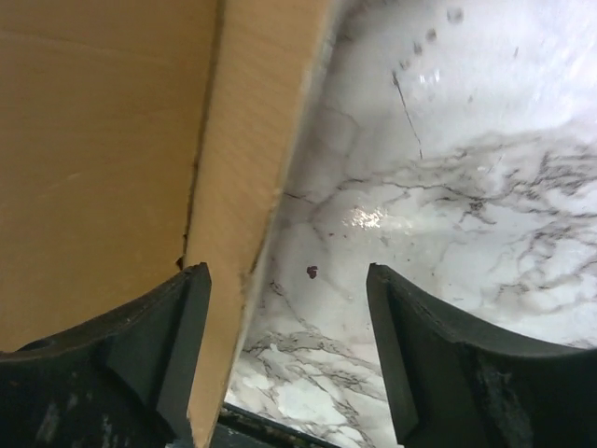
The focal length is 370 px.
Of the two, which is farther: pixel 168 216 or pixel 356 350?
pixel 356 350

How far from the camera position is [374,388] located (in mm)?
238

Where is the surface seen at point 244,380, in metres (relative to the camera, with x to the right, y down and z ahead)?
(-0.047, 0.126, 0.300)

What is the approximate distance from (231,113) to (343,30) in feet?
0.229

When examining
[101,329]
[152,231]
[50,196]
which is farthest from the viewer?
[152,231]

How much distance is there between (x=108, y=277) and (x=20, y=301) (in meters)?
0.041

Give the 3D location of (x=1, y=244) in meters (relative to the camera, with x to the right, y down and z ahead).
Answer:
(-0.127, 0.007, 0.152)

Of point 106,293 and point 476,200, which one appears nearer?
point 476,200

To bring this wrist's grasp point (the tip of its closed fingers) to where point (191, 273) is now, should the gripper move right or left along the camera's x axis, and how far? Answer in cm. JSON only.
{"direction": "left", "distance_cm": 3.4}

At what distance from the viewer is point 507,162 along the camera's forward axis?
16.4cm

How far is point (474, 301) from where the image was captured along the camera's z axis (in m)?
0.190

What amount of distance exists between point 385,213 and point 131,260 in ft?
0.480

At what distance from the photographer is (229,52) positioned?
178 mm

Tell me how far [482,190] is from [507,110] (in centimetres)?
3.7

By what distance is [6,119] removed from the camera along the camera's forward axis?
135 mm

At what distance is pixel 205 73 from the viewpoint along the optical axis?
7.56 inches

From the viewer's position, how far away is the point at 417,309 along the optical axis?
94 millimetres

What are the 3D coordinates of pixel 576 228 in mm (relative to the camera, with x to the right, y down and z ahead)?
(121, 1, 159)

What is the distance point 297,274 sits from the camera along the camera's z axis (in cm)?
24.1

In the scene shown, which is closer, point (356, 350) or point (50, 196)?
point (50, 196)

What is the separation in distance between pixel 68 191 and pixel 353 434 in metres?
0.238

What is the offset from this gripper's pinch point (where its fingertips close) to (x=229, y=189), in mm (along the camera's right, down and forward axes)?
(-31, -38, 38)

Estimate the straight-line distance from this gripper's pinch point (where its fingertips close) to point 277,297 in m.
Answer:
0.111

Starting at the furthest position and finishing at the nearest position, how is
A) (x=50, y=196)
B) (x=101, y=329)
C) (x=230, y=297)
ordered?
(x=230, y=297)
(x=50, y=196)
(x=101, y=329)

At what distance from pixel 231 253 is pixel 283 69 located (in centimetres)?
9.2

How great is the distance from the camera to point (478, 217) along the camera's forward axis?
17.7 centimetres

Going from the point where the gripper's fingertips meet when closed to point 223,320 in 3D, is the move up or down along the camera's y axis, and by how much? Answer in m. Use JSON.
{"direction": "down", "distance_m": 0.031}
